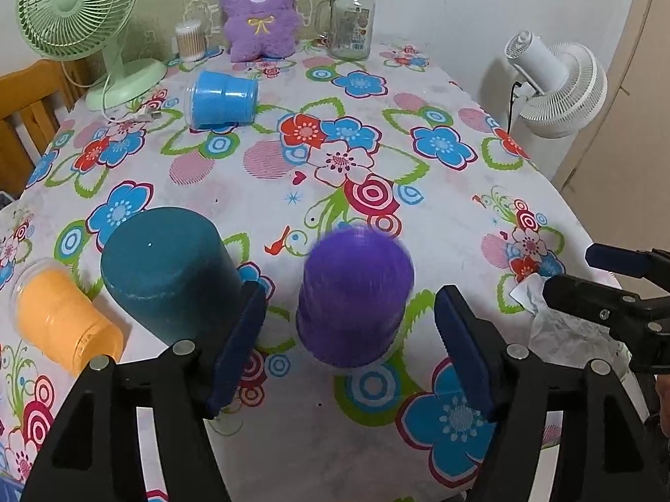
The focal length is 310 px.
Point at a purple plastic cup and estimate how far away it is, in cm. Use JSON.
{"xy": [353, 298], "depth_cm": 13.6}
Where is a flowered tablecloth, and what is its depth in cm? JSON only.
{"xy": [345, 156], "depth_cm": 32.7}
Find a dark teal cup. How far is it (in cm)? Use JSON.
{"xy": [163, 272], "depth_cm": 10.9}
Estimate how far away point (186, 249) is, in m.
0.12
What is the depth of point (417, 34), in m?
0.64
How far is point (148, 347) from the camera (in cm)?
17.6
